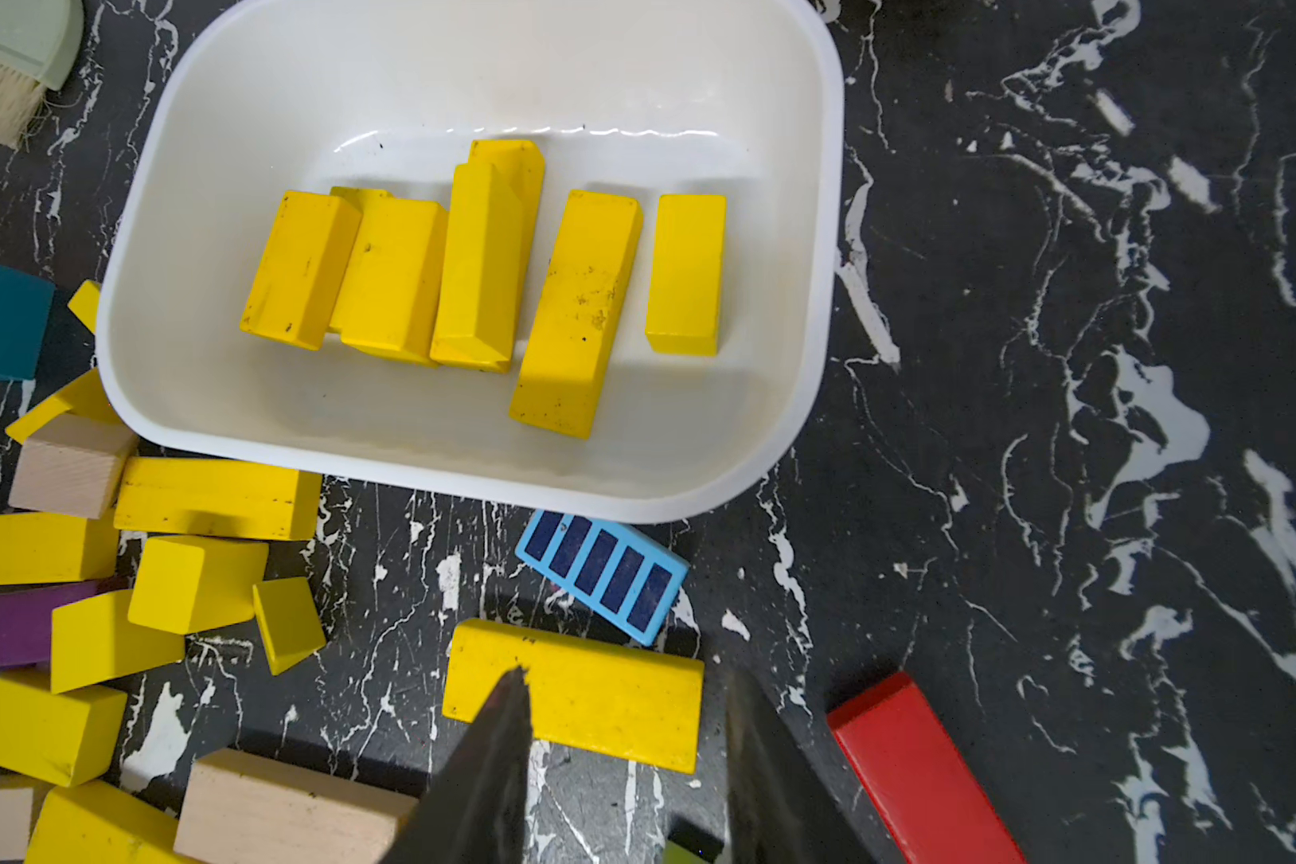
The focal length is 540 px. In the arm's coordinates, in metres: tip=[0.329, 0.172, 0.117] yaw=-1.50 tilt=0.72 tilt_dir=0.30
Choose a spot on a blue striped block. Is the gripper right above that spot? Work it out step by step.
Blue striped block: pixel (603, 576)
Spot straight below the gripper: (686, 613)
Error right in the image ≈ -0.028 m
Error up in the image ≈ 0.012 m
Image right, in the arm's axes = (cos(yaw), sin(yaw)) = (cos(-1.50), sin(-1.50)) = (0.071, -0.997)
Image up, in the arm's axes = (-sin(yaw), cos(yaw)) = (0.997, 0.071)
Move = error right · image right + error up · image up = -0.028 · (0.071, -0.997) + 0.012 · (0.997, 0.071) = (0.010, 0.029) m
Goal = tip + move = (0.329, 0.172) + (0.010, 0.029) = (0.339, 0.201) m
Distance to move = √(0.010² + 0.029²) = 0.031 m
Lined up (within 0.02 m)? 0.031 ≥ 0.02, so no
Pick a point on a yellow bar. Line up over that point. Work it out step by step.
Yellow bar: pixel (599, 701)
Spot straight below the gripper: (686, 613)
Error right in the image ≈ -0.029 m
Error up in the image ≈ -0.026 m
Image right, in the arm's axes = (cos(yaw), sin(yaw)) = (cos(-1.50), sin(-1.50)) = (0.071, -0.997)
Image up, in the arm's axes = (-sin(yaw), cos(yaw)) = (0.997, 0.071)
Move = error right · image right + error up · image up = -0.029 · (0.071, -0.997) + (-0.026) · (0.997, 0.071) = (-0.028, 0.027) m
Goal = tip + move = (0.329, 0.172) + (-0.028, 0.027) = (0.301, 0.199) m
Distance to move = √((-0.028)² + 0.027²) = 0.039 m
Lined up before the move (within 0.02 m)? 0.039 ≥ 0.02, so no
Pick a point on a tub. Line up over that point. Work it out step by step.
Tub: pixel (424, 39)
Spot straight below the gripper: (686, 613)
Error right in the image ≈ -0.093 m
Error up in the image ≈ 0.198 m
Image right, in the arm's axes = (cos(yaw), sin(yaw)) = (cos(-1.50), sin(-1.50)) = (0.071, -0.997)
Image up, in the arm's axes = (-sin(yaw), cos(yaw)) = (0.997, 0.071)
Move = error right · image right + error up · image up = -0.093 · (0.071, -0.997) + 0.198 · (0.997, 0.071) = (0.191, 0.107) m
Goal = tip + move = (0.329, 0.172) + (0.191, 0.107) = (0.520, 0.279) m
Distance to move = √(0.191² + 0.107²) = 0.219 m
Lined up before the move (within 0.02 m)? 0.219 ≥ 0.02, so no
